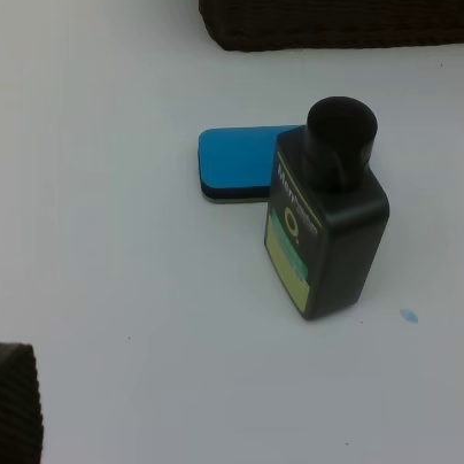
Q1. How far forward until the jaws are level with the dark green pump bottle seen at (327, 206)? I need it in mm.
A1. 194mm.

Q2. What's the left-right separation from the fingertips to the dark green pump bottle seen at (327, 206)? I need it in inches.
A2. Right 1.5in.

